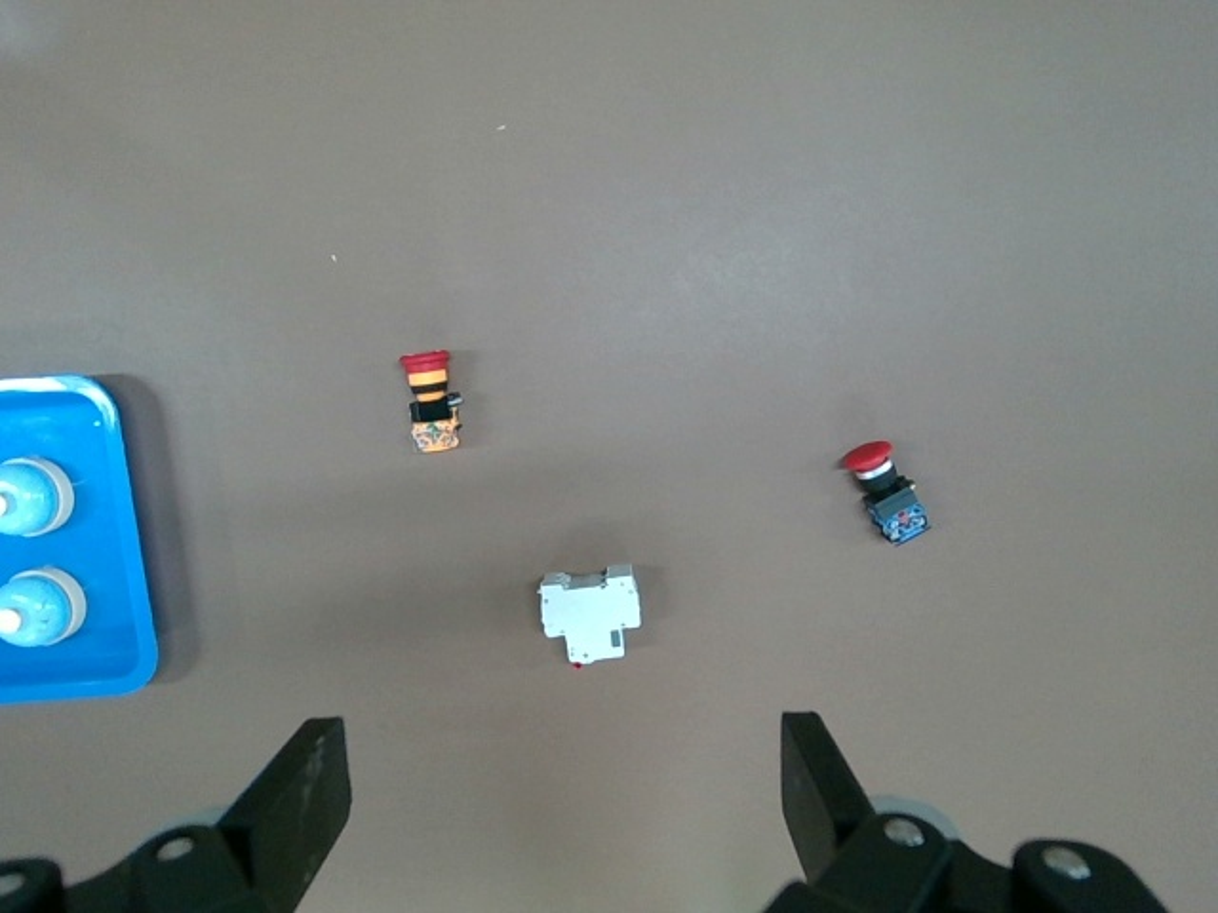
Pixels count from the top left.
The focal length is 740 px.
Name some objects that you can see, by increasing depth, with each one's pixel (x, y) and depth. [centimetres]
orange black toy figure: [434, 413]; 57.1 cm
blue black toy figure: [891, 501]; 57.2 cm
light blue bottle: [37, 497]; 57.8 cm
white plastic part: [592, 613]; 58.3 cm
light blue bottle: [46, 605]; 58.8 cm
blue plastic tray: [71, 421]; 59.9 cm

